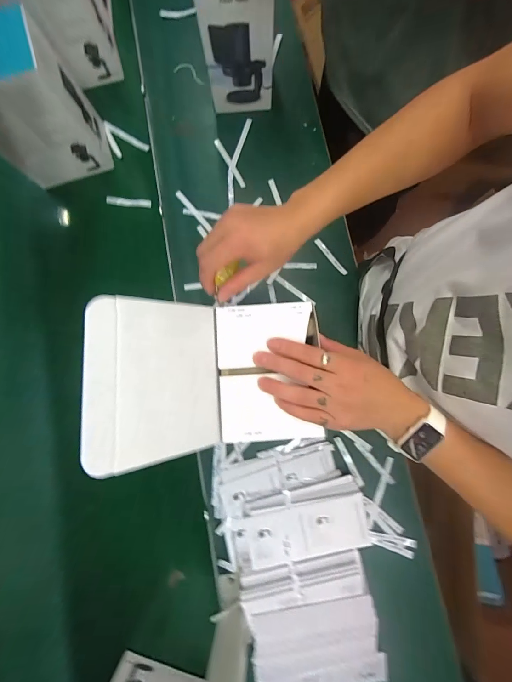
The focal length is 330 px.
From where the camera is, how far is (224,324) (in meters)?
0.376

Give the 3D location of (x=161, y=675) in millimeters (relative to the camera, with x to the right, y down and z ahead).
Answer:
(-138, 487, 554)

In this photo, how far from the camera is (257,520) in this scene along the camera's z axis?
0.553 metres

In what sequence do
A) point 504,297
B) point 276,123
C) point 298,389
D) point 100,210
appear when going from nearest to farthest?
point 504,297, point 298,389, point 276,123, point 100,210

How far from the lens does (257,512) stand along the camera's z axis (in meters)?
0.557

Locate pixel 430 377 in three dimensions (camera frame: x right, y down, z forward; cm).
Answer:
(18.0, 3.3, 33.7)

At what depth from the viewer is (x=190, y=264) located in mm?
631

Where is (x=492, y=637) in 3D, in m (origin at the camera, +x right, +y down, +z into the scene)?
(0.569, 0.692, 0.856)

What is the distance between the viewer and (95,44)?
22.30 inches

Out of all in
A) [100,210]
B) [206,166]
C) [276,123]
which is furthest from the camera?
[100,210]

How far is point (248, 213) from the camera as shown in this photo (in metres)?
0.337

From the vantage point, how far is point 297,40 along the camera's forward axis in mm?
784

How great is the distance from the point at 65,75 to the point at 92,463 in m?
0.630

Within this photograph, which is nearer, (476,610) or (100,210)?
(100,210)

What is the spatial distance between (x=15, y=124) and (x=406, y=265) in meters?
0.617

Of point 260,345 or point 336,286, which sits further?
point 336,286

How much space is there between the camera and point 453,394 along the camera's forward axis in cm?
31.4

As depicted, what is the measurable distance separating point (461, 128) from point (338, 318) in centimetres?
35.8

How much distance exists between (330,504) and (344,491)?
0.103 ft

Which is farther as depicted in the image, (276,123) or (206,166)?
(206,166)

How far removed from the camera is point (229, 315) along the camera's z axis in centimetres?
37.7

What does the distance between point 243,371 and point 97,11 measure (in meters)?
0.738

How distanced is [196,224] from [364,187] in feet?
1.214
